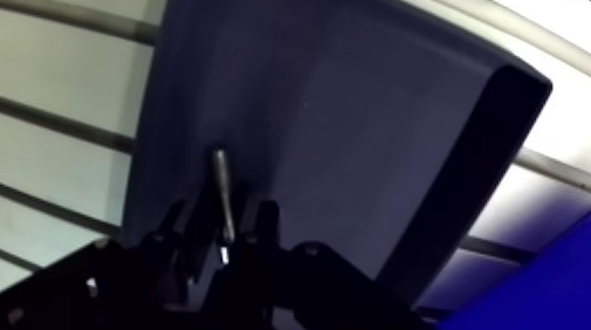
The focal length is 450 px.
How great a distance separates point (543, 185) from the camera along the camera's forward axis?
0.18m

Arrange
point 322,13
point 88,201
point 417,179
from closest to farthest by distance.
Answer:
point 322,13 → point 417,179 → point 88,201

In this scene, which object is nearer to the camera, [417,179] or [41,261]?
[417,179]

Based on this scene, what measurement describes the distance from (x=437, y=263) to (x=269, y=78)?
0.317 feet

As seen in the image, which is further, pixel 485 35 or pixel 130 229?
pixel 130 229

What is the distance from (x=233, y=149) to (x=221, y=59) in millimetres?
36

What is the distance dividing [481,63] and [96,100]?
153mm

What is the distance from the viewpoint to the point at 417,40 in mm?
150

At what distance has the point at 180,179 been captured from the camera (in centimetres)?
18.1

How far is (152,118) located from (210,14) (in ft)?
0.14

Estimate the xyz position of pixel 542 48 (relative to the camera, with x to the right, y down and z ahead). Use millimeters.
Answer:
(100, -47, 158)

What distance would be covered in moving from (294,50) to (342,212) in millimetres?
70

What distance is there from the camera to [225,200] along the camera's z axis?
17.3 centimetres

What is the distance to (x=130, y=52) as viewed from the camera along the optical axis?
0.534 ft

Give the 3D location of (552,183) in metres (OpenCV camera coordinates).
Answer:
(0.119, 0.009, 0.184)

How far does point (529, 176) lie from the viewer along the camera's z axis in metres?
0.18

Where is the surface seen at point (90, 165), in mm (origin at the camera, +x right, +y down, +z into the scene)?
(-93, 0, 189)

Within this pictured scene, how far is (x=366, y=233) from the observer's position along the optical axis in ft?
0.62

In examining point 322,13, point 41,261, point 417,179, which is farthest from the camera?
point 41,261

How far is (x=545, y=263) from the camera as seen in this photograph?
7.67 inches

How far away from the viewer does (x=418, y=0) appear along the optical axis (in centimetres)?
15.2

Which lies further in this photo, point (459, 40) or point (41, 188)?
point (41, 188)

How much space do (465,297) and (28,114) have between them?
236mm
